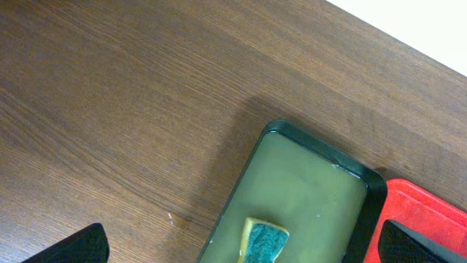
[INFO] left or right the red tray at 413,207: right
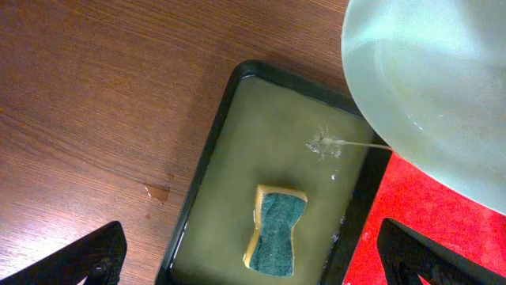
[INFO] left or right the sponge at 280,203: right
